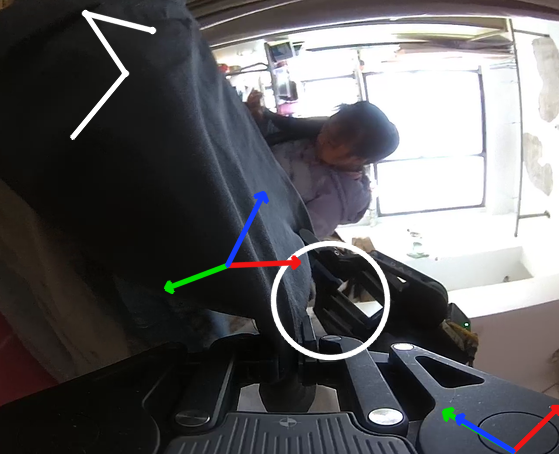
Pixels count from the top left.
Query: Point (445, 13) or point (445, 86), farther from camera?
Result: point (445, 86)
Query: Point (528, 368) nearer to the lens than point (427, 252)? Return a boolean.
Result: true
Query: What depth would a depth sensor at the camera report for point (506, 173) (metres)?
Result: 2.4 metres
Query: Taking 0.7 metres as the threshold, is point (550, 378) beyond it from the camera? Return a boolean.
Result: true
